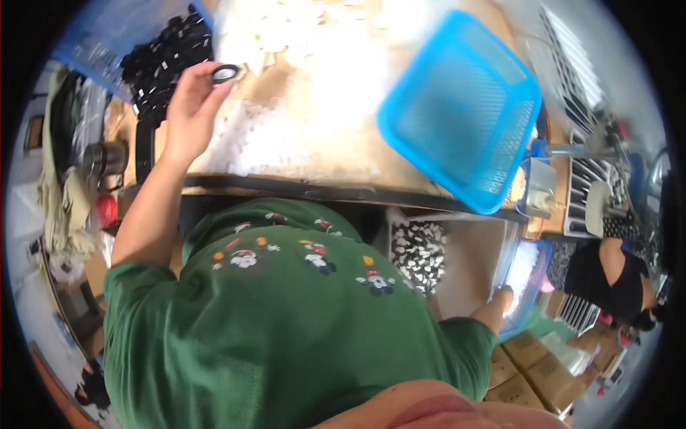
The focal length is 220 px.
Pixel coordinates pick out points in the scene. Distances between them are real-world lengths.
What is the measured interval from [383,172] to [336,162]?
0.281 feet

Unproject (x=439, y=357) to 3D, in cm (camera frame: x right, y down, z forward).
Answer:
(11.1, 14.9, 19.9)

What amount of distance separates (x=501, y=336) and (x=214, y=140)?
1191 mm

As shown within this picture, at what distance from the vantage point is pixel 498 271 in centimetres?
53.3

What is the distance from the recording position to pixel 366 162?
1.227ft

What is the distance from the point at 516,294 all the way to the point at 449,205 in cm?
70.1

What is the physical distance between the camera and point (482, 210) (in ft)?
1.068

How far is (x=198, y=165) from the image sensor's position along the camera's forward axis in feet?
1.156

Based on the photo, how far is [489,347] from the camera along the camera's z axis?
28.5cm

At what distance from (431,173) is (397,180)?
0.080 meters

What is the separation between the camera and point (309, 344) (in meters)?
0.136

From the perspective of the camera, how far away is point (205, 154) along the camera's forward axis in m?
0.348

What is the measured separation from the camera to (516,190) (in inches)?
14.26

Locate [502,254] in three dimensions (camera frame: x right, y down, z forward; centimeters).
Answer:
(45.7, 8.0, 49.6)

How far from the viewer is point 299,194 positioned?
38.5cm

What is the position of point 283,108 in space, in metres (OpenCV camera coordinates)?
(-0.101, -0.204, 0.333)

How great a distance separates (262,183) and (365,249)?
227 millimetres
